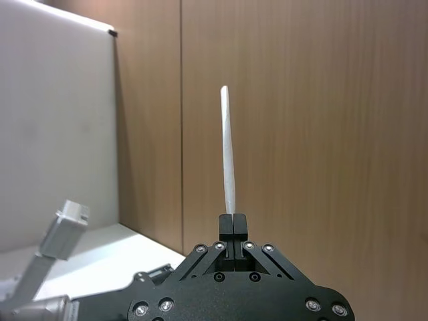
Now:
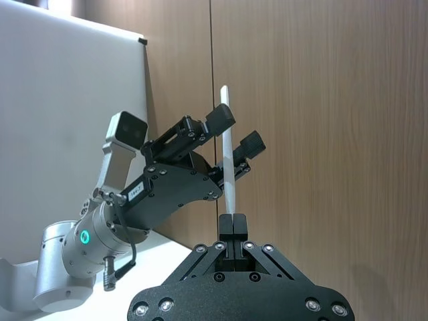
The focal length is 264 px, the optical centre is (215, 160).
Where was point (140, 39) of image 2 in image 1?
[110, 31]
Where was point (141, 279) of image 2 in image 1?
[106, 270]
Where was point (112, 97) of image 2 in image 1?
[79, 88]
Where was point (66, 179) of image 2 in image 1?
[29, 171]
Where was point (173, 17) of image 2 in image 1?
[144, 12]
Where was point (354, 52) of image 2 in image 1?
[307, 62]
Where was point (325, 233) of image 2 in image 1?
[278, 225]
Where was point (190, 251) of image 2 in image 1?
[155, 242]
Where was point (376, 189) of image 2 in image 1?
[322, 186]
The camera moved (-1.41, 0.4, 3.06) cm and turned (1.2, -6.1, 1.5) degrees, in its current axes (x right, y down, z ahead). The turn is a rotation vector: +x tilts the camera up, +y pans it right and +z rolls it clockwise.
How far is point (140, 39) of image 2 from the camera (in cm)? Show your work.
Match in image 1: (110, 31)
Lens distortion: small
Without the rotation = (110, 31) rotated by (-1.2, 6.1, -1.5) degrees = (139, 45)
Disparity in y = 45 − 39 = 6 px, too small to triangulate
Depth ≈ 86.5 cm
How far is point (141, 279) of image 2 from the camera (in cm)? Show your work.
Match in image 1: (106, 270)
Lens distortion: small
Without the rotation = (106, 270) rotated by (-1.2, 6.1, -1.5) degrees = (140, 275)
Disparity in y = 275 − 279 = -4 px, too small to triangulate
Depth ≈ 61.8 cm
